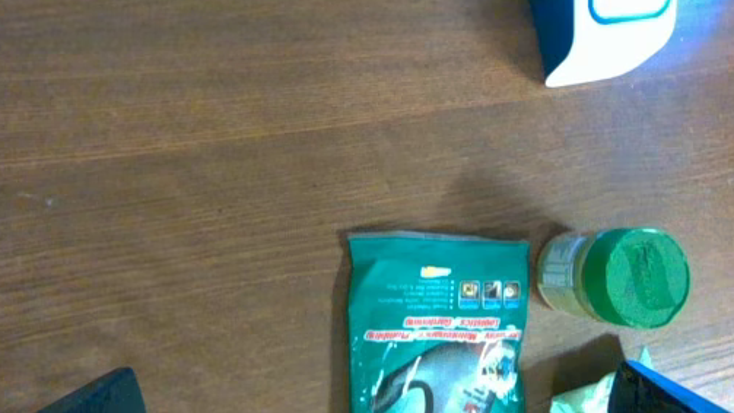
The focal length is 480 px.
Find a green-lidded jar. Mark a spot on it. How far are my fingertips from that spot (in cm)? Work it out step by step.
Where the fingertips would meet: pixel (375, 391), depth ≈ 9.5 cm
Green-lidded jar: pixel (613, 273), depth ≈ 30.0 cm
Ahead = object depth - fingertip depth = 30.0 - 9.5 = 20.5 cm
Right of the fingertips ≈ 15.0 cm
Down from the fingertips ≈ -0.2 cm
Distance = sqrt(ahead^2 + right^2 + down^2) = sqrt(20.5^2 + 15.0^2 + (-0.2)^2) = 25.4 cm
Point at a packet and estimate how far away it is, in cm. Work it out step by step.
Location: (438, 291)
Edge pixels: (350, 359), (518, 359)
Span in the image = 518 - 350 = 168 px
Physical span ≈ 12.5 cm
Distance from the camera = focal length * physical span / span in the image = 480 * 12.5 / 168 = 35.7 cm
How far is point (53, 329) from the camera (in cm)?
29.8
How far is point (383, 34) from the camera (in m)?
0.36
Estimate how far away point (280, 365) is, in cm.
32.9
